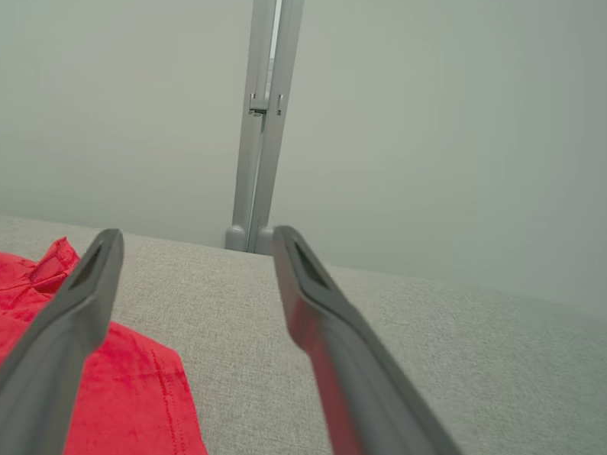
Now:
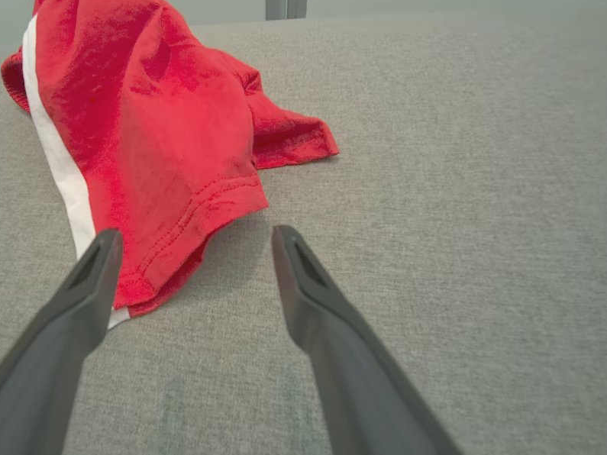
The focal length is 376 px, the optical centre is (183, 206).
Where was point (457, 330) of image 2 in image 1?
out of view
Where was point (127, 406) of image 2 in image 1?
out of view
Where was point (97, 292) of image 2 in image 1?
on the gripper
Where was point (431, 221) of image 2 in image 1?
out of view
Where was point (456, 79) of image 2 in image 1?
hidden
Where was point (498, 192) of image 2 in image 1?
out of view
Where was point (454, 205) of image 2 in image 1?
out of view
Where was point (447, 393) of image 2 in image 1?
out of view
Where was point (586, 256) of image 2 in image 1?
out of view
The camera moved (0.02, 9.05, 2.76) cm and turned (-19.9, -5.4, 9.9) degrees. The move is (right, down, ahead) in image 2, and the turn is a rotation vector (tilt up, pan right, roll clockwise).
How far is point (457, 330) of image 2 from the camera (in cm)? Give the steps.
Match in image 1: out of view, so can't triangulate
Depth ≈ 14.9 cm
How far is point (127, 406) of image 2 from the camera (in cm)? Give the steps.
Match in image 1: out of view, so can't triangulate
Depth ≈ 14.3 cm
